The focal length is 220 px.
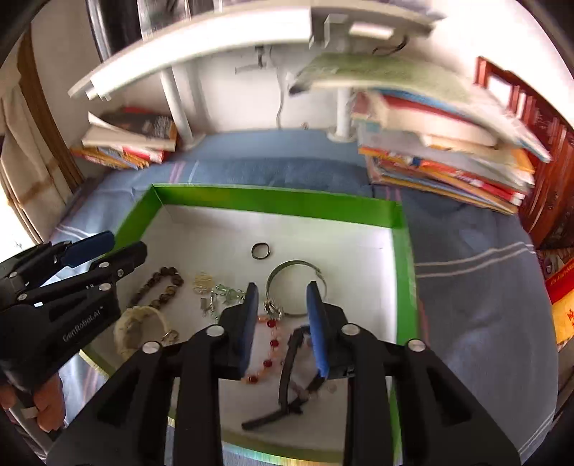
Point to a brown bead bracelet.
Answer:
[158, 286]

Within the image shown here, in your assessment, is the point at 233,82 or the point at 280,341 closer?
the point at 280,341

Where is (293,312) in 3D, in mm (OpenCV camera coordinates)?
(9, 73, 195)

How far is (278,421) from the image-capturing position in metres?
0.132

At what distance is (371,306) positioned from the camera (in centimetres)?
19.0

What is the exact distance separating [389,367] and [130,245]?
0.563 ft

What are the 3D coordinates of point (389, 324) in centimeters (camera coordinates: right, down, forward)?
(8.7, 7.5, 15.5)

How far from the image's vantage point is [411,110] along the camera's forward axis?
17.6 centimetres

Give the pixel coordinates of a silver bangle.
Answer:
(296,286)

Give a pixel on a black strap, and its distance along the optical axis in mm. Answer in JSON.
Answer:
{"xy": [287, 380], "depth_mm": 136}

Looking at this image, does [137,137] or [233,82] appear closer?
[137,137]

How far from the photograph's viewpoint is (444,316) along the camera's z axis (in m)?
0.169

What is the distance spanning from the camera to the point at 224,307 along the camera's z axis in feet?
0.663

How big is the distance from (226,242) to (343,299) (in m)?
0.148

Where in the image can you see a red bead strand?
[273, 344]

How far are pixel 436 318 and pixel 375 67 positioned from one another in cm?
28.3

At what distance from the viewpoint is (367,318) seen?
184 millimetres

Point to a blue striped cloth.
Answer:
[473, 286]

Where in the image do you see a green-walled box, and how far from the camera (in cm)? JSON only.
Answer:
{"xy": [272, 200], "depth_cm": 21.0}

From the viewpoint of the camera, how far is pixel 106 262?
10.6cm

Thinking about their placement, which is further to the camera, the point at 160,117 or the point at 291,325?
the point at 160,117

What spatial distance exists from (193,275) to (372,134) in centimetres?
26.7

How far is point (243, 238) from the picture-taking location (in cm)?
25.2
